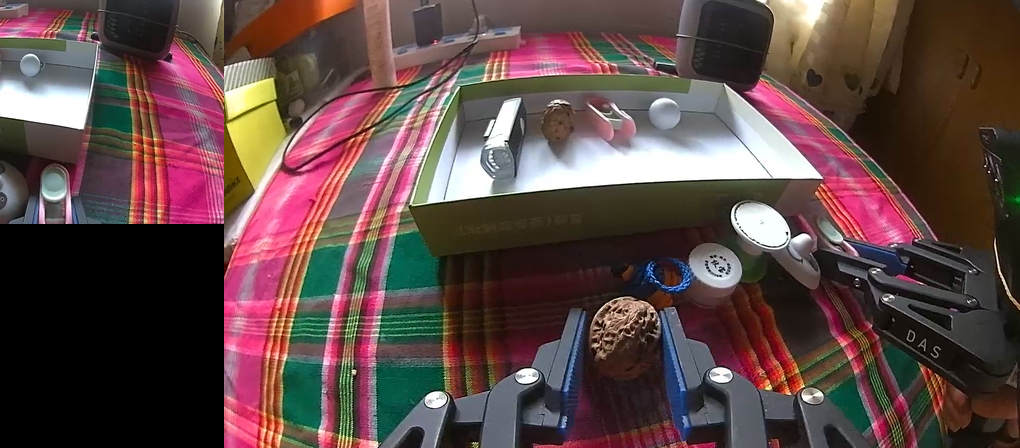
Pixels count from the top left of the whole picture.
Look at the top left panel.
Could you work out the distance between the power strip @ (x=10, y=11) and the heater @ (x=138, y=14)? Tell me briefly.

Estimated: 12.5in.

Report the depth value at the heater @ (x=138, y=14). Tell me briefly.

Approximately 11.0in.

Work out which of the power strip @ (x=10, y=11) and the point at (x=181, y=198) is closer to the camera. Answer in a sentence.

That would be the point at (x=181, y=198).

